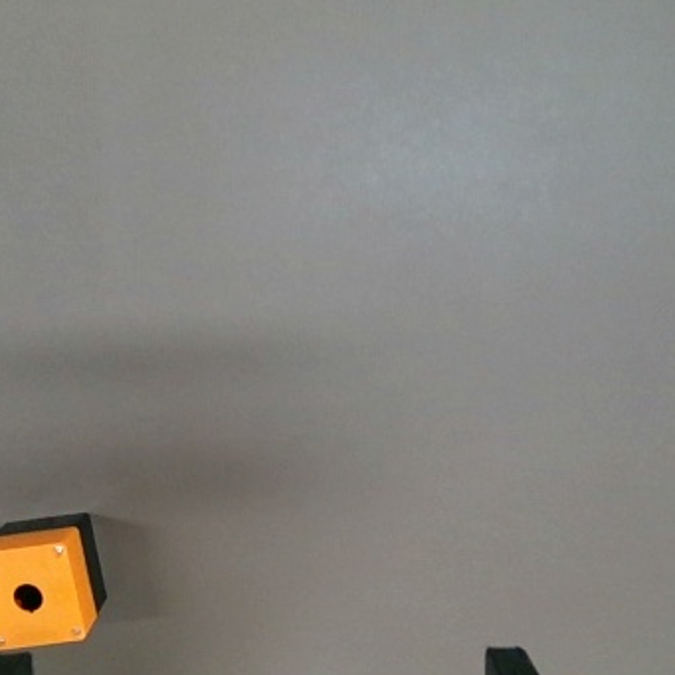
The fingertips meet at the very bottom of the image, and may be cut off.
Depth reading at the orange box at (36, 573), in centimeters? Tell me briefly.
About 54.9 centimetres.
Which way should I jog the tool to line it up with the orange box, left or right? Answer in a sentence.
The answer is left.
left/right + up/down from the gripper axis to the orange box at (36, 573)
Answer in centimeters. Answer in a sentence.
Shift 18.4 centimetres left and 12.1 centimetres down.
